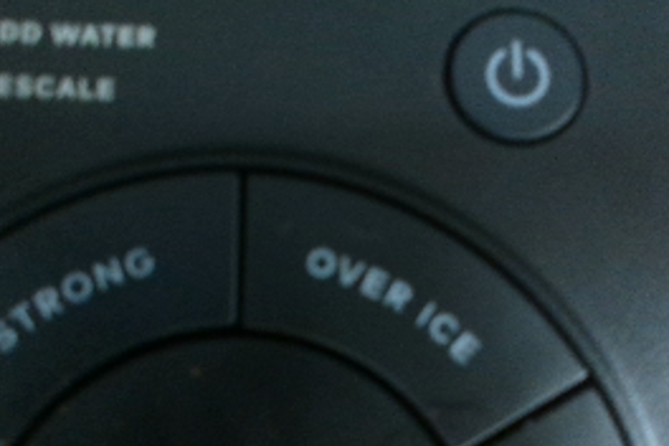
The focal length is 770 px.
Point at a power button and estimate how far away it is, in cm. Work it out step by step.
Pixel: (515, 79)
Edges: (449, 77), (584, 77)
Apparent size = 584 − 449 = 135 px
Actual size ≈ 1.2 cm
Depth = focal length × actual size / apparent size = 770 × 1.2 / 135 = 6.8 cm
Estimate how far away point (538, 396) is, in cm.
6.2
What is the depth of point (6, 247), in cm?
6.2
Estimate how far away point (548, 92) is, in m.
0.068
